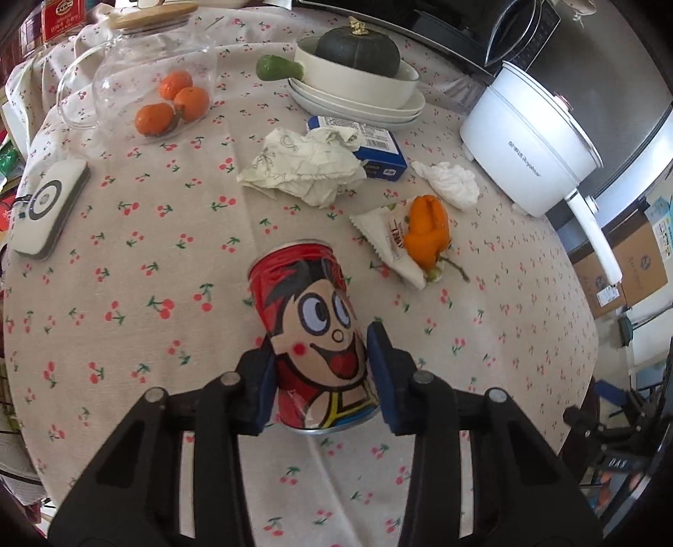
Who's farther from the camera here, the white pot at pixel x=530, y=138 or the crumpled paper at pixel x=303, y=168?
The white pot

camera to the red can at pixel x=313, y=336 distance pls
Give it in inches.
4.0 in

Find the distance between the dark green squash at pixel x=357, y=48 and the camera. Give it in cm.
20.0 cm

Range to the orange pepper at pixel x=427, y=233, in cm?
18.2 cm

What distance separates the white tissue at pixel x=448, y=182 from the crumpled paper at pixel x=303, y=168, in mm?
156 mm

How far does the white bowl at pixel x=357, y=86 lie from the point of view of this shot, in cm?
20.9 cm

